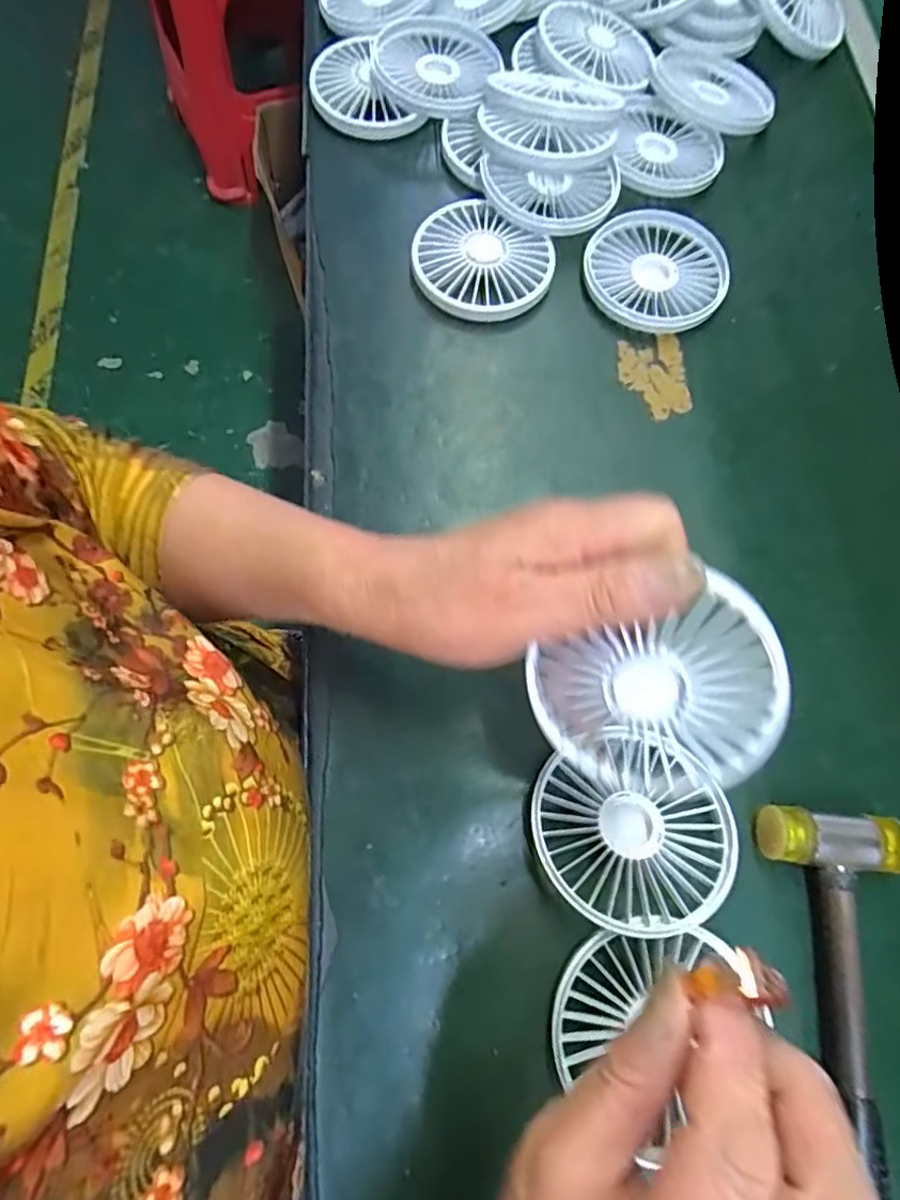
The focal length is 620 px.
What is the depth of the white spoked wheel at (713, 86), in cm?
44.9
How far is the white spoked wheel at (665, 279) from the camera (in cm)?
39.8
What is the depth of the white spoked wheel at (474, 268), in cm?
39.1
